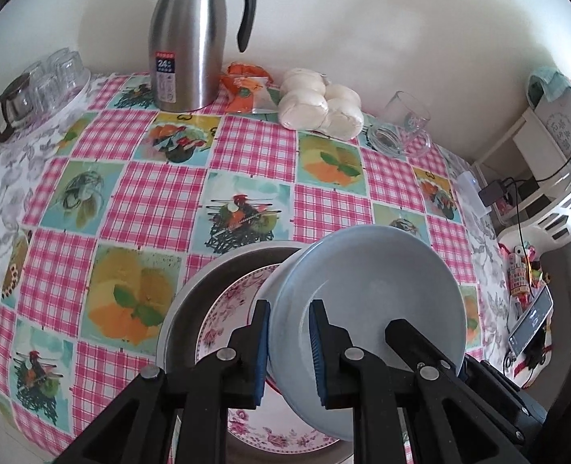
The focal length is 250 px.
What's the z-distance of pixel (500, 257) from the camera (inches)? Close to 16.9 inches.
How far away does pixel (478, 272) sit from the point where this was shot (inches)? I'd estimate 15.0 inches.
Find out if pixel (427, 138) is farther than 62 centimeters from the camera No
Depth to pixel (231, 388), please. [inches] Maybe 2.6 inches.
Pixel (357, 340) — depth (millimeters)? Looks like 131 millimeters.
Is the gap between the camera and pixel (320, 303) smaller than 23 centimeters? Yes
